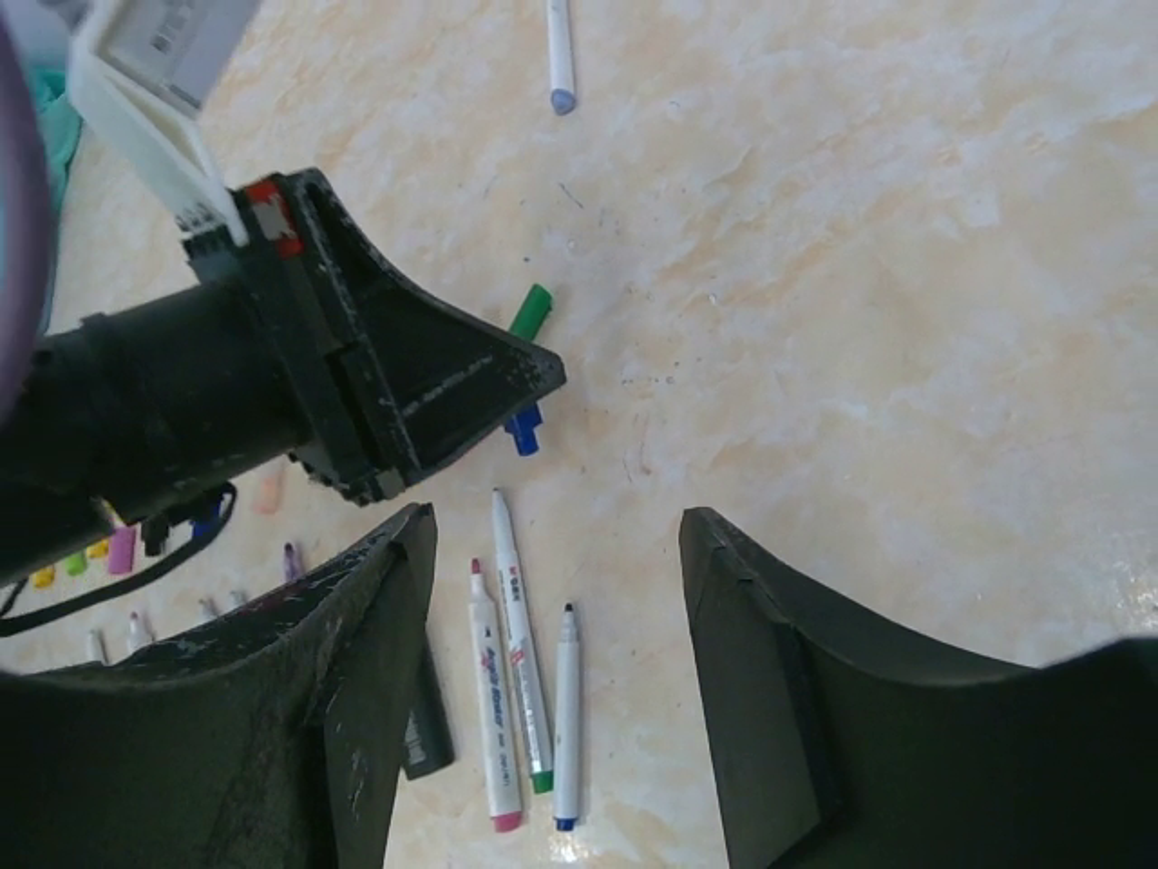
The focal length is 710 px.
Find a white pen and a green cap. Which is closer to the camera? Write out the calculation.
White pen: at (520, 643), depth ~ 30.1 cm
Green cap: at (536, 306), depth ~ 33.8 cm
Compare the depths: 30.1 < 33.8
Closer: white pen
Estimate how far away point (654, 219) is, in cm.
33.1
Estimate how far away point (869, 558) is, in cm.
25.1
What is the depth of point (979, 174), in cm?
26.5
